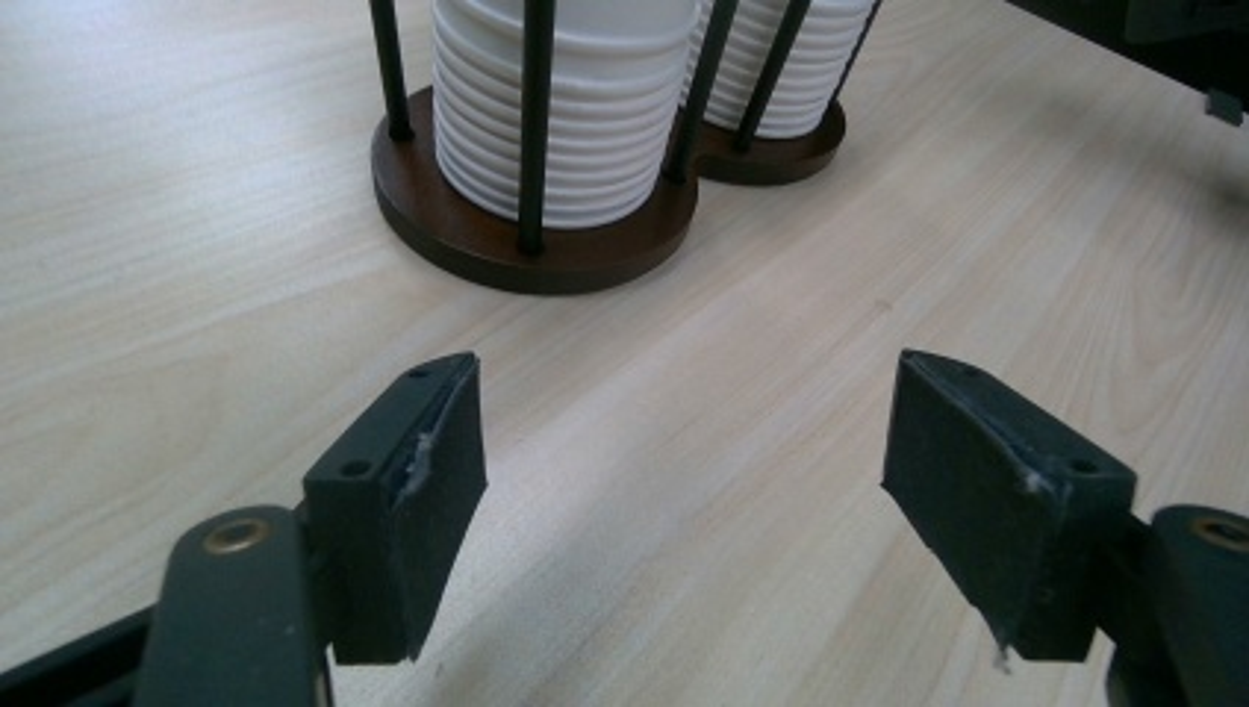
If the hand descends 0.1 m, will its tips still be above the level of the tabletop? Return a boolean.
False.
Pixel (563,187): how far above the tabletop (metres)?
About 0.03 m.
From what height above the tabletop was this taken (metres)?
About 0.14 m.
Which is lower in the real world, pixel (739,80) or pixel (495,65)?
Pixel (739,80).
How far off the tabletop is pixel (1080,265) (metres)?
About 0.00 m.
